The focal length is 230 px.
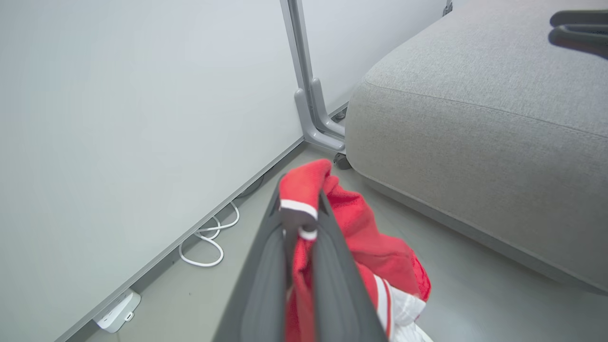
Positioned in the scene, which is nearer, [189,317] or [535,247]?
[535,247]

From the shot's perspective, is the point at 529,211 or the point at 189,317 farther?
the point at 189,317

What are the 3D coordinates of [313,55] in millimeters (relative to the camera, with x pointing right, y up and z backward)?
(27, 327, -702)

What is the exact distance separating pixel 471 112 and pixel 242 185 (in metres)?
0.563

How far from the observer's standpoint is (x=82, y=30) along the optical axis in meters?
0.334

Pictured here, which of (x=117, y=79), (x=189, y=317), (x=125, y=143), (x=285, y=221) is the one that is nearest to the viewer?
(x=285, y=221)

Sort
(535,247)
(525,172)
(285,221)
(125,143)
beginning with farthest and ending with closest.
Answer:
(125,143) → (535,247) → (525,172) → (285,221)

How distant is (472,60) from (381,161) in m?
0.233

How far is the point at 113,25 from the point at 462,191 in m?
0.638

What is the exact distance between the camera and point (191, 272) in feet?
1.948

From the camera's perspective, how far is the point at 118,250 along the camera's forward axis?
1.589 ft

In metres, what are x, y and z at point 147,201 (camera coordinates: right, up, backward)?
(-0.341, -0.082, -0.496)

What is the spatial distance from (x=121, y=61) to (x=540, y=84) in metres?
0.642

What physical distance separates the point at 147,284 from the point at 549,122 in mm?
871

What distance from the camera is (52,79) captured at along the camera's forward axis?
0.327m

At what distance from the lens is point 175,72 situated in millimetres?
449

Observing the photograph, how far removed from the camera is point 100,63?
363 mm

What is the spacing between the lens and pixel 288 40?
24.19 inches

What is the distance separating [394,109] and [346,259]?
402 millimetres

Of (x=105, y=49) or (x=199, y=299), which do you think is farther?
(x=199, y=299)

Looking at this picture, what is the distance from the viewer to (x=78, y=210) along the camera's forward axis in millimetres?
408

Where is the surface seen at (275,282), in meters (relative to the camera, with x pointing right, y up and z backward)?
(-0.008, -0.032, -0.061)

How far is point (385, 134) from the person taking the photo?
445 millimetres
